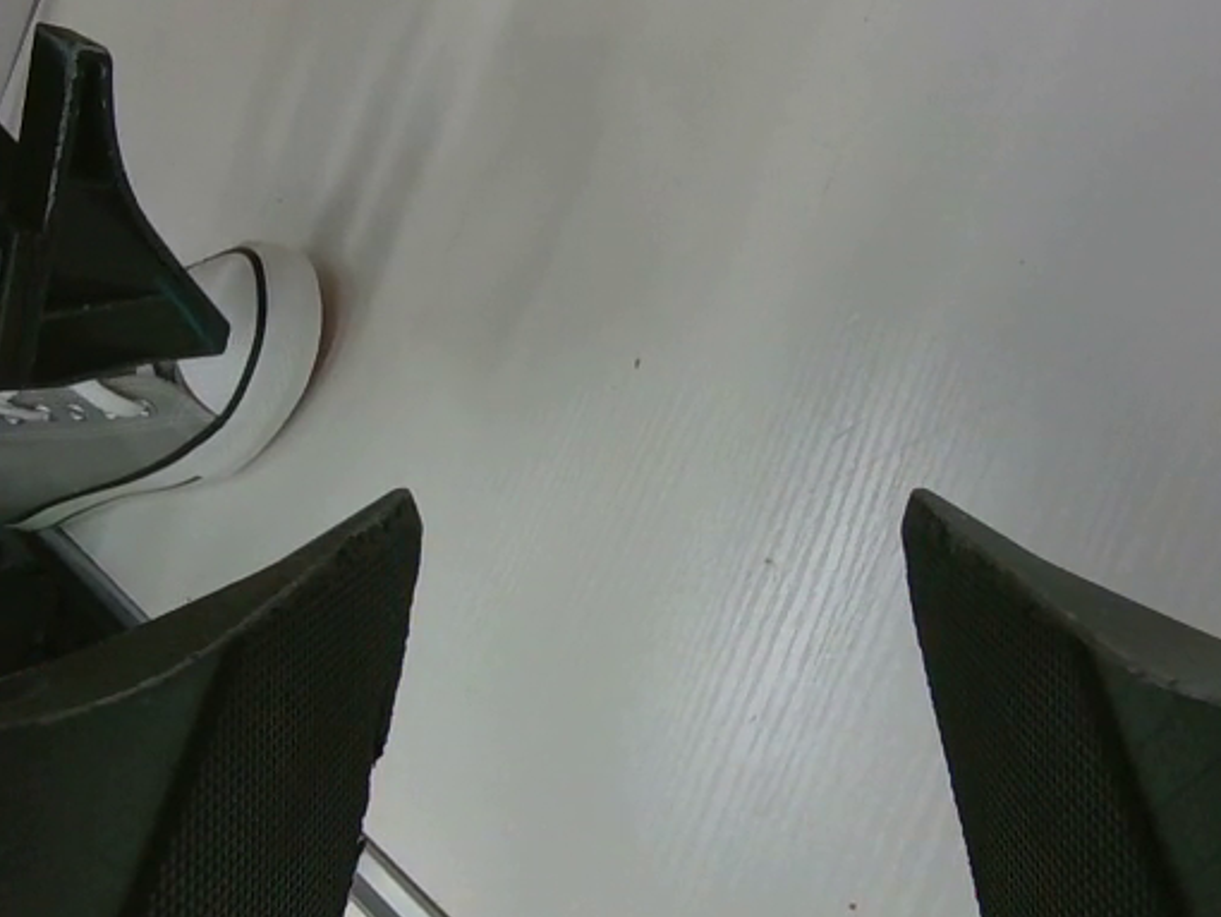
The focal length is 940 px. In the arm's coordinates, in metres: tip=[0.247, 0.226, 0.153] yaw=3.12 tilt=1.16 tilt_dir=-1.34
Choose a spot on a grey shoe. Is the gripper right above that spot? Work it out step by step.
Grey shoe: at (32, 458)
Where the gripper would land: (903, 552)
Offset right in the picture ≈ -0.366 m
Offset up in the picture ≈ 0.049 m
Picture right, in the arm's axes = (cos(yaw), sin(yaw)) = (cos(3.12), sin(3.12)) = (-1.000, 0.022)
Picture up, in the arm's axes = (-sin(yaw), cos(yaw)) = (-0.022, -1.000)
Move = offset right * picture right + offset up * picture up = -0.366 * (-1.000, 0.022) + 0.049 * (-0.022, -1.000) = (0.365, -0.057) m
Target = tip + move = (0.247, 0.226) + (0.365, -0.057) = (0.612, 0.169) m
Length of the move = sqrt(0.365^2 + (-0.057)^2) = 0.369 m
Lined up (within 0.02 m)? 0.369 >= 0.02, so no
